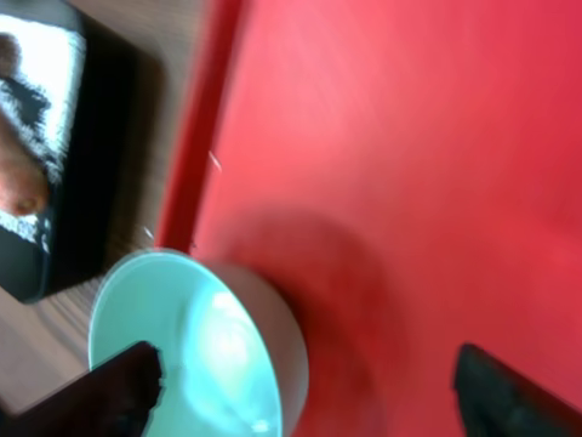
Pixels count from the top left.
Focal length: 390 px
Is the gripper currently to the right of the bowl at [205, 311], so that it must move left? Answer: yep
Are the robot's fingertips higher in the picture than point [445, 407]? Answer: yep
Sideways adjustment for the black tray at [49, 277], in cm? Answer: left: 15.6 cm
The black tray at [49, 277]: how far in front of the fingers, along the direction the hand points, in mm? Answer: 127 mm
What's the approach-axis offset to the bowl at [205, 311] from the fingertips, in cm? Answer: 10.6 cm
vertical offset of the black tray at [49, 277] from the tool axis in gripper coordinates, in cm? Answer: down: 6.0 cm
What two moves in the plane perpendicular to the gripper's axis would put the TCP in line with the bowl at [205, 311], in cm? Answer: left: 5.6 cm, then down: 6.8 cm
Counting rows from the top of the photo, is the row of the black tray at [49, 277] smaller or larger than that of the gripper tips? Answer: smaller
